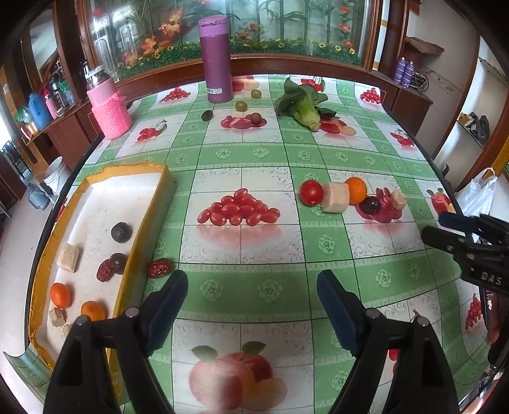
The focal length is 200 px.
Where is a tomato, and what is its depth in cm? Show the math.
Position in the image: (311, 192)
Edge pixels: (311, 179), (311, 206)
Size in the image = 206 - 179 = 27 px
Physical size ~ 3.2 cm
Distance from the camera = focal length * physical size / size in the image = 200 * 3.2 / 27 = 23.7 cm
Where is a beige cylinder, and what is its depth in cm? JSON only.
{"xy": [335, 197], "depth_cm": 20.3}
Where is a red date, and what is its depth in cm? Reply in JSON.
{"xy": [159, 267], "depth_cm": 17.7}
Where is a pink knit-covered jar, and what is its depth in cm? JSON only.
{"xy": [108, 105], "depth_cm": 27.9}
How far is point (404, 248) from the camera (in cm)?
19.8
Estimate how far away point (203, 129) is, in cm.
33.3
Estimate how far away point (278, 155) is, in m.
0.285
